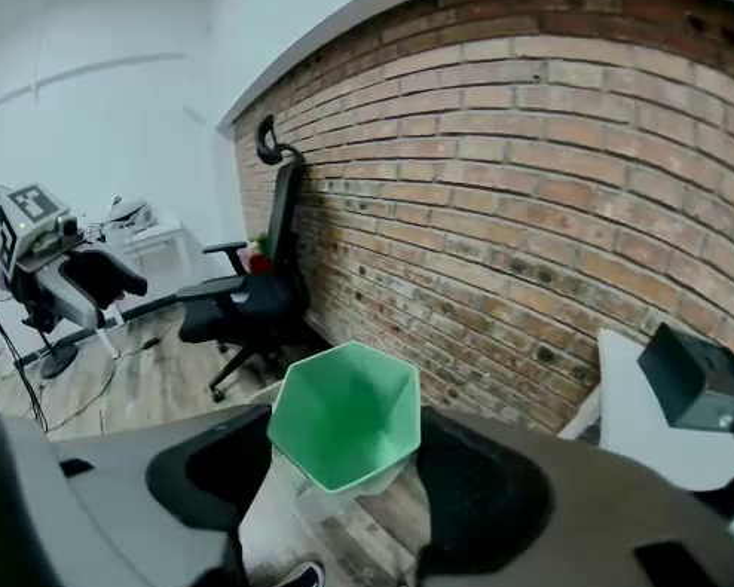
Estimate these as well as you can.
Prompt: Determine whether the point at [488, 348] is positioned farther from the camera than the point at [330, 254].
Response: Nope.

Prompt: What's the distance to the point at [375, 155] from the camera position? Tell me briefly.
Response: 64.2 cm or so.

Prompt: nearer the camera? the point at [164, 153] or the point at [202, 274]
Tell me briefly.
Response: The point at [164, 153], it seems.

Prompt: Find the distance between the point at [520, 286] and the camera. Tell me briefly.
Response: Maybe 47.8 cm.

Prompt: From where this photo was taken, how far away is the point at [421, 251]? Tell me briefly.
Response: Roughly 64.6 cm.

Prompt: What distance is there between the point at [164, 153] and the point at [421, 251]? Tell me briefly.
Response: 202.8 cm or so.

